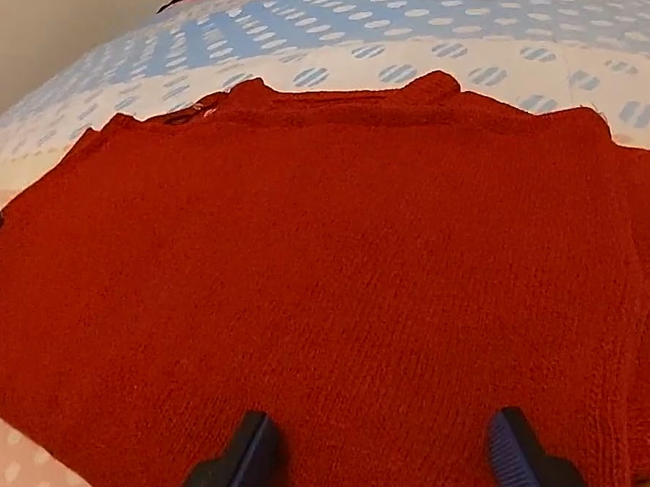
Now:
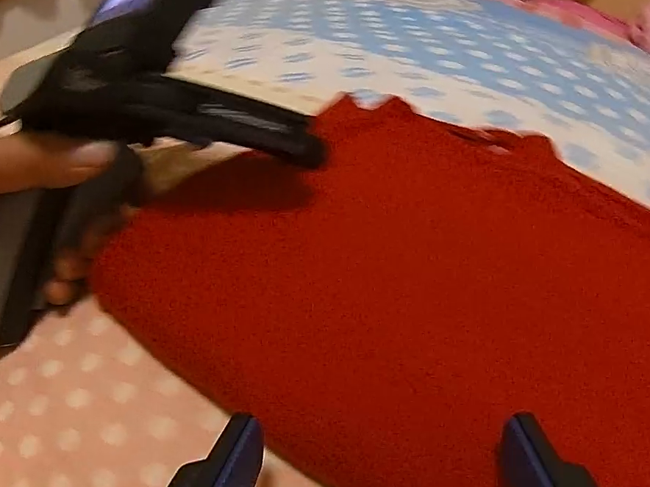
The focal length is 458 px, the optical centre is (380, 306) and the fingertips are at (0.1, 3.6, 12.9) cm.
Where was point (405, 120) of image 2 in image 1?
[126, 129]
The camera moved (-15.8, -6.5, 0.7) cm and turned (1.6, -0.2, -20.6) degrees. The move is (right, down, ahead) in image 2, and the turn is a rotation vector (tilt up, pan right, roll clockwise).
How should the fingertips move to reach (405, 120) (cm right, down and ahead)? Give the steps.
In image 1: (126, 129)
Lens distortion: too large to triangulate
Depth ≈ 28.9 cm
Right of the camera ≈ 1.7 cm
Down from the camera ≈ -12.5 cm
From the fingertips = (right, down, depth) − fingertips = (1.7, -12.5, 28.9) − (0.1, 3.6, 12.9) = (1.6, -16.1, 16.0) cm
Between the fingers? no
